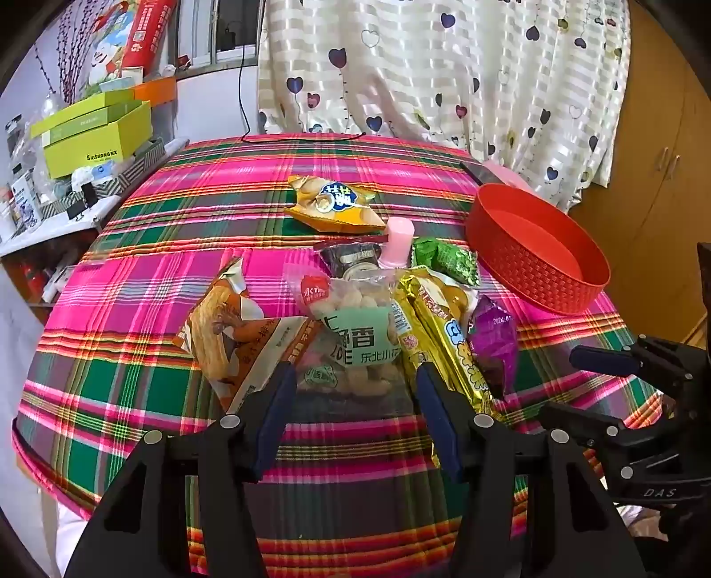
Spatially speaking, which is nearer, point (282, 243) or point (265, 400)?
point (265, 400)

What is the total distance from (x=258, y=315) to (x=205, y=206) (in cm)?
24.9

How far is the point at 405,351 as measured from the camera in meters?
0.175

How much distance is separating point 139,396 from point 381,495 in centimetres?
18.2

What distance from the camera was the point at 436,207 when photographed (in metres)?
0.366

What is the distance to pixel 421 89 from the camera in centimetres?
57.5

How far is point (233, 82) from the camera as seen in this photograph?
546 millimetres

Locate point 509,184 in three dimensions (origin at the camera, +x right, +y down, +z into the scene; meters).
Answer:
(0.467, -0.342, 0.671)

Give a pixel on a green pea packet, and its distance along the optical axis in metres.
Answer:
(449, 260), 0.230 metres

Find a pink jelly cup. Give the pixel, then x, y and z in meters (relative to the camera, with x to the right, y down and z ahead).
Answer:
(398, 242), at (0.041, -0.051, 0.246)

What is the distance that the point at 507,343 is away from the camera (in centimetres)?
16.3

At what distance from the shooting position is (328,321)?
15.3 centimetres

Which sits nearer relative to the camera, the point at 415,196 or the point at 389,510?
the point at 389,510

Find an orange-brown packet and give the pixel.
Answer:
[227,329]

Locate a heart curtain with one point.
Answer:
(445, 67)

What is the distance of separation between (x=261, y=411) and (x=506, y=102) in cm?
98.4

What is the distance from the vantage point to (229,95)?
0.573 metres

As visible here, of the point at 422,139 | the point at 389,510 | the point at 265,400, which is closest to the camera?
the point at 265,400

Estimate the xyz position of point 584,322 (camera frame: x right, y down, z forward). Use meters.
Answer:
(0.282, 0.029, 0.245)

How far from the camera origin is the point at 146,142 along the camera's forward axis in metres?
0.415

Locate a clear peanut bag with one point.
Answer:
[356, 329]

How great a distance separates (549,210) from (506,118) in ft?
1.863

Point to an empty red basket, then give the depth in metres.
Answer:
(533, 276), 0.233 metres
